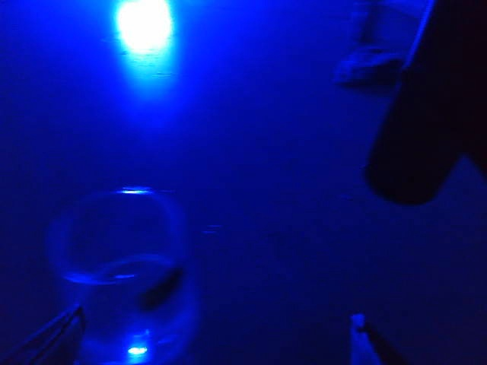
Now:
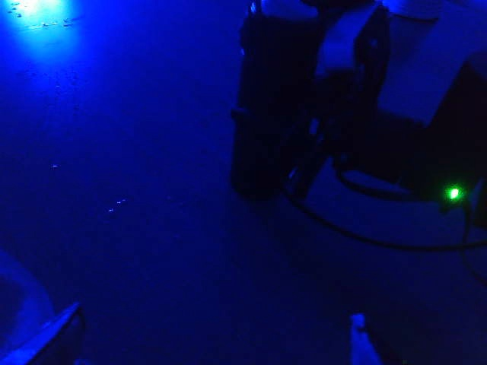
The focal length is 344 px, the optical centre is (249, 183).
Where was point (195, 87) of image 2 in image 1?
[282, 134]
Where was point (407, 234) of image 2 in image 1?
[473, 290]
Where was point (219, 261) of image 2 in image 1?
[295, 287]
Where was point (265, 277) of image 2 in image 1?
[335, 308]
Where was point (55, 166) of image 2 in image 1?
[168, 189]
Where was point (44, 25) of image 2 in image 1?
[162, 72]
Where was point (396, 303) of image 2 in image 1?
[456, 351]
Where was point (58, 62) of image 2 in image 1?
[173, 105]
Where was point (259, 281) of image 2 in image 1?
[329, 310]
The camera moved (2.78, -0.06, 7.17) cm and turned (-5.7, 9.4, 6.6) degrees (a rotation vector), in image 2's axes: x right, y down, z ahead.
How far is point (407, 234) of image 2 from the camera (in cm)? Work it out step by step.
Match in image 1: (473, 290)
Lens distortion: small
Corrected for the turn = (473, 290) rotated by (5.7, -9.4, -6.6) degrees = (404, 226)
Disparity in y = 226 − 234 = -8 px, too small to triangulate
Depth ≈ 39.2 cm
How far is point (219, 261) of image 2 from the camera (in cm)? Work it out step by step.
Match in image 1: (295, 287)
Lens distortion: small
Corrected for the turn = (295, 287) rotated by (5.7, -9.4, -6.6) degrees = (247, 247)
Disparity in x = 247 − 219 = 28 px
Pixels from centre = 247 − 249 = -2 px
Depth = (focal length × move right − pixels from centre × move ahead) ÷ disparity = (344 × 2.78 − (-2) × 7.17) ÷ 28 = (956.32 − (-14.34)) ÷ 28 = 970.66 ÷ 28 = 34.7 cm
